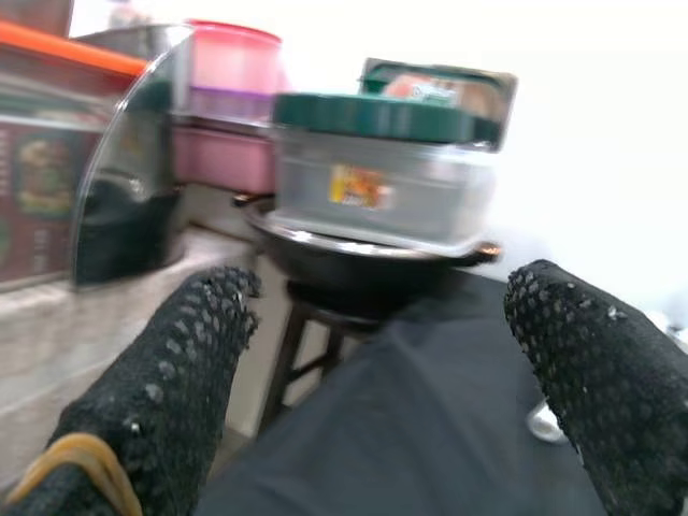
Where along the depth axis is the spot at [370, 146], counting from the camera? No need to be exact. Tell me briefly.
The spot at [370, 146] has a depth from the camera of 0.61 meters.
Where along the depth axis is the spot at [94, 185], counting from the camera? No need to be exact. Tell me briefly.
The spot at [94, 185] has a depth from the camera of 0.52 meters.
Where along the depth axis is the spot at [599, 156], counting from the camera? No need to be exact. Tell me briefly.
The spot at [599, 156] has a depth from the camera of 0.71 meters.
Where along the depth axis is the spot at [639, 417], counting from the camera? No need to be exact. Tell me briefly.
The spot at [639, 417] has a depth from the camera of 0.06 meters.
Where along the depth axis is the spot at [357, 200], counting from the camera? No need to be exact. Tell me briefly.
The spot at [357, 200] has a depth from the camera of 0.64 meters.
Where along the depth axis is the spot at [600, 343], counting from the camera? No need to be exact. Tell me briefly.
The spot at [600, 343] has a depth from the camera of 0.07 meters.
